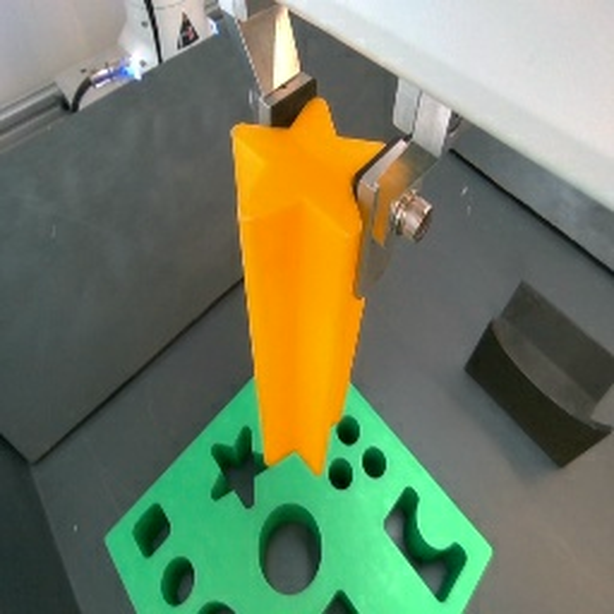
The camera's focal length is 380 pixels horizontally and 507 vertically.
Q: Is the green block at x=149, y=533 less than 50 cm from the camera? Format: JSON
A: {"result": true}
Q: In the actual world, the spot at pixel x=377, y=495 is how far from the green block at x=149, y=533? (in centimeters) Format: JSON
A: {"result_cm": 20.6}
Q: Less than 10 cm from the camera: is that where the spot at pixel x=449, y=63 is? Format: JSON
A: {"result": true}
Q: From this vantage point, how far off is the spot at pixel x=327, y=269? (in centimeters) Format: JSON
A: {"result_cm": 12.3}
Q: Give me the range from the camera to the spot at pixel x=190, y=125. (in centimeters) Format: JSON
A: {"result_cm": 43.0}
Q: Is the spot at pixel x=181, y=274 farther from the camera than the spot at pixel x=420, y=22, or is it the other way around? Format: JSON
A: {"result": "spot at pixel x=181, y=274"}
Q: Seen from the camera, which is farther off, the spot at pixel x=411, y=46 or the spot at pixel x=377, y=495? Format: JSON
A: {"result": "spot at pixel x=377, y=495"}
